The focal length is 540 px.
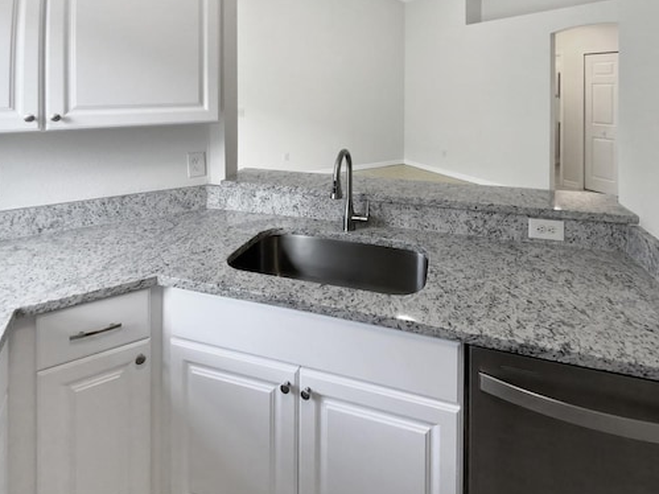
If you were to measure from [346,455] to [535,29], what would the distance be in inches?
265

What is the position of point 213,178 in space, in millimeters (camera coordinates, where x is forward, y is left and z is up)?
(2453, 515, 303)

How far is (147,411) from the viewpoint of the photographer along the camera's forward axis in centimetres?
165

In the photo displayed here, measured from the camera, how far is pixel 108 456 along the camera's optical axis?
5.23 ft

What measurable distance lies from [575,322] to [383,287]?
2.75 feet

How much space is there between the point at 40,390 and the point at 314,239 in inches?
38.9

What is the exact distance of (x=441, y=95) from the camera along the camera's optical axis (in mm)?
8877

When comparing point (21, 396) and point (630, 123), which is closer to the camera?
point (21, 396)

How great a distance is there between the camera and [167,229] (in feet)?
6.93

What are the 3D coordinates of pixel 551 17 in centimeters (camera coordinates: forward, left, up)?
(640, -269, 278)

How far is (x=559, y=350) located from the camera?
108cm

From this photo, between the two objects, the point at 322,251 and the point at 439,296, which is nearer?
the point at 439,296

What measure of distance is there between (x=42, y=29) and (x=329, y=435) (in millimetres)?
1483

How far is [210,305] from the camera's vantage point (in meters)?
1.54

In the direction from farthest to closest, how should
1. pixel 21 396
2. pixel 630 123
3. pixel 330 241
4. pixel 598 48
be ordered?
pixel 598 48 > pixel 330 241 > pixel 630 123 > pixel 21 396

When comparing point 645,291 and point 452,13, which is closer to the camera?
point 645,291

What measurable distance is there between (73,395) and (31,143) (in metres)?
1.00

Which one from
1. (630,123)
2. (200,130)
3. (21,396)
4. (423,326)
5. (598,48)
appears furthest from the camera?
(598,48)

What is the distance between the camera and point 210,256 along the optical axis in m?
1.75

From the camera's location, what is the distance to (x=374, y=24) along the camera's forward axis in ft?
30.0

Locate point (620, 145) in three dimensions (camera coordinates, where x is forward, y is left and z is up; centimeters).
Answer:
(179, -99, 34)

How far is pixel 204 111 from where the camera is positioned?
6.73 ft

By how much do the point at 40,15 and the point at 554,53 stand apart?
20.7 feet
